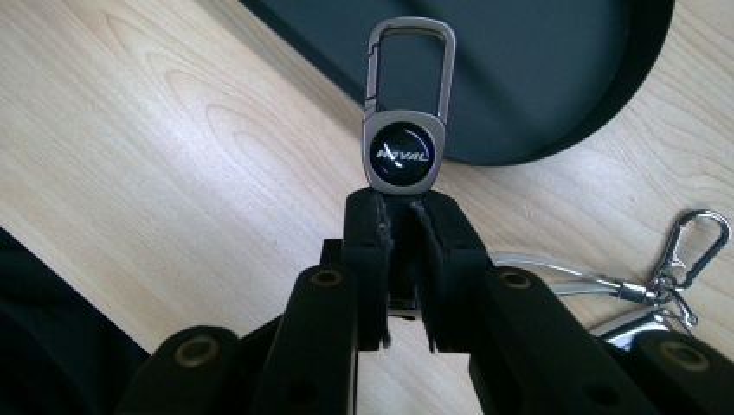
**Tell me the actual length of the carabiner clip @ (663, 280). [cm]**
Physically, the carabiner clip @ (663, 280) is about 5.2 cm in length.

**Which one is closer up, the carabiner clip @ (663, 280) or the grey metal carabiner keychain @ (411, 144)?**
Of the grey metal carabiner keychain @ (411, 144) and the carabiner clip @ (663, 280), the one nearer the lens is the grey metal carabiner keychain.

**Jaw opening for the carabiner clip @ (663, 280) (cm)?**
The carabiner clip @ (663, 280) is roughly 2.3 cm across.

